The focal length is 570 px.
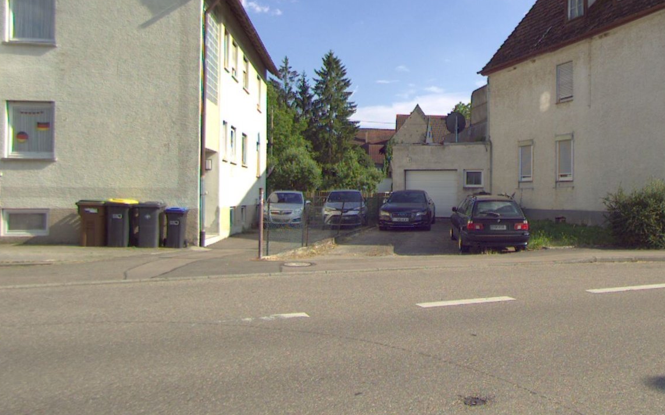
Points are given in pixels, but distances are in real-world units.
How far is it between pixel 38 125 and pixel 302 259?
8.10m

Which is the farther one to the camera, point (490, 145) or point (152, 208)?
point (490, 145)

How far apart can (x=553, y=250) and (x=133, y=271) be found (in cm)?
858

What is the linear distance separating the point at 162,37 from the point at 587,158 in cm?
1341

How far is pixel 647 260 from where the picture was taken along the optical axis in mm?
11327

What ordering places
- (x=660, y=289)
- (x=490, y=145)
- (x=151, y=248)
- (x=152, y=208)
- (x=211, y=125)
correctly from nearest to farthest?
1. (x=660, y=289)
2. (x=151, y=248)
3. (x=152, y=208)
4. (x=211, y=125)
5. (x=490, y=145)

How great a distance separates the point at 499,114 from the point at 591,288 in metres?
16.5

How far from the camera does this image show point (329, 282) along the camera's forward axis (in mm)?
9012

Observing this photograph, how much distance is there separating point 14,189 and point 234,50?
8154mm

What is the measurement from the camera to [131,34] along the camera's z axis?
49.2ft

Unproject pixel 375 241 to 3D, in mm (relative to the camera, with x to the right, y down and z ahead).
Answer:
(1256, 939, 16432)

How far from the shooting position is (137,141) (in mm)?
15075

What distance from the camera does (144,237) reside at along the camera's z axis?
14.5m

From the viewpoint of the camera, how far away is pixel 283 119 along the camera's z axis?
237 ft

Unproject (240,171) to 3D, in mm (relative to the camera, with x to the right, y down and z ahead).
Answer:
(-3215, -1280, 21509)

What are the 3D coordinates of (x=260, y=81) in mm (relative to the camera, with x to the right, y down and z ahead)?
(-3110, -5374, 26011)

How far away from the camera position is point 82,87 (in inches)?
593

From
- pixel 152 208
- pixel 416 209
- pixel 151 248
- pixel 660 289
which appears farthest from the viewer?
pixel 416 209

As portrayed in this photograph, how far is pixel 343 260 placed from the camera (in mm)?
11529

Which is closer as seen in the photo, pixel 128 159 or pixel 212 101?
pixel 128 159

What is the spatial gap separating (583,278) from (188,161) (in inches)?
393

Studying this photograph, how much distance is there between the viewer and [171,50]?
15.0 metres

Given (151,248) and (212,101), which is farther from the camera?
(212,101)
